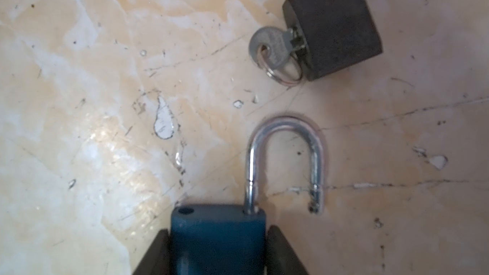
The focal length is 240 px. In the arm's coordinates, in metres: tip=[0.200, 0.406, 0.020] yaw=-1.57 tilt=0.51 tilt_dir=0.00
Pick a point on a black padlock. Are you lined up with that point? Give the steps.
Black padlock: at (331, 37)
Where the gripper would land: (212, 245)
Error right in the image ≈ 0.044 m
Error up in the image ≈ 0.075 m
Image right, in the arm's axes = (cos(yaw), sin(yaw)) = (cos(-1.57), sin(-1.57)) = (0.001, -1.000)
Image up, in the arm's axes = (-sin(yaw), cos(yaw)) = (1.000, 0.001)
Move = error right × image right + error up × image up = 0.044 × (0.001, -1.000) + 0.075 × (1.000, 0.001) = (0.075, -0.044) m
Goal = tip + move = (0.200, 0.406) + (0.075, -0.044) = (0.275, 0.362) m
Length of the move = √(0.075² + (-0.044)²) = 0.087 m
Lined up (within 0.02 m)? 0.087 ≥ 0.02, so no
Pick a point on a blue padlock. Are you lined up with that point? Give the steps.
Blue padlock: at (216, 234)
Where the gripper would land: (212, 245)
Error right in the image ≈ 0.001 m
Error up in the image ≈ 0.008 m
Image right, in the arm's axes = (cos(yaw), sin(yaw)) = (cos(-1.57), sin(-1.57)) = (0.001, -1.000)
Image up, in the arm's axes = (-sin(yaw), cos(yaw)) = (1.000, 0.001)
Move = error right × image right + error up × image up = 0.001 × (0.001, -1.000) + 0.008 × (1.000, 0.001) = (0.008, -0.001) m
Goal = tip + move = (0.200, 0.406) + (0.008, -0.001) = (0.208, 0.405) m
Length of the move = √(0.008² + (-0.001)²) = 0.008 m
Lined up (within 0.02 m)? 0.008 < 0.02, so yes
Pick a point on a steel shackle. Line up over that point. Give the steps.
Steel shackle: at (291, 123)
Where the gripper would land: (212, 245)
Error right in the image ≈ 0.033 m
Error up in the image ≈ 0.045 m
Image right, in the arm's axes = (cos(yaw), sin(yaw)) = (cos(-1.57), sin(-1.57)) = (0.001, -1.000)
Image up, in the arm's axes = (-sin(yaw), cos(yaw)) = (1.000, 0.001)
Move = error right × image right + error up × image up = 0.033 × (0.001, -1.000) + 0.045 × (1.000, 0.001) = (0.045, -0.033) m
Goal = tip + move = (0.200, 0.406) + (0.045, -0.033) = (0.245, 0.373) m
Length of the move = √(0.045² + (-0.033)²) = 0.056 m
Already lined up (within 0.02 m)? 0.056 ≥ 0.02, so no
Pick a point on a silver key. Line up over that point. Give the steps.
Silver key: at (272, 37)
Where the gripper would land: (212, 245)
Error right in the image ≈ 0.023 m
Error up in the image ≈ 0.077 m
Image right, in the arm's axes = (cos(yaw), sin(yaw)) = (cos(-1.57), sin(-1.57)) = (0.001, -1.000)
Image up, in the arm's axes = (-sin(yaw), cos(yaw)) = (1.000, 0.001)
Move = error right × image right + error up × image up = 0.023 × (0.001, -1.000) + 0.077 × (1.000, 0.001) = (0.077, -0.023) m
Goal = tip + move = (0.200, 0.406) + (0.077, -0.023) = (0.277, 0.383) m
Length of the move = √(0.077² + (-0.023)²) = 0.080 m
Already lined up (within 0.02 m)? 0.080 ≥ 0.02, so no
